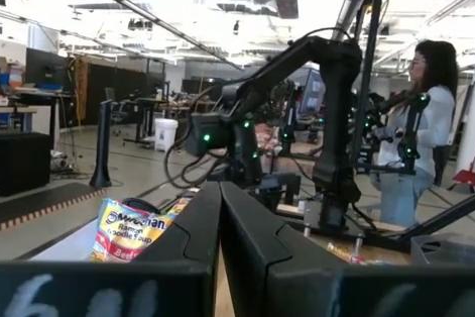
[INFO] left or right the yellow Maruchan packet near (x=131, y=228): Left.
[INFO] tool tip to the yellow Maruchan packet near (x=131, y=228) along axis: 0.291 m.
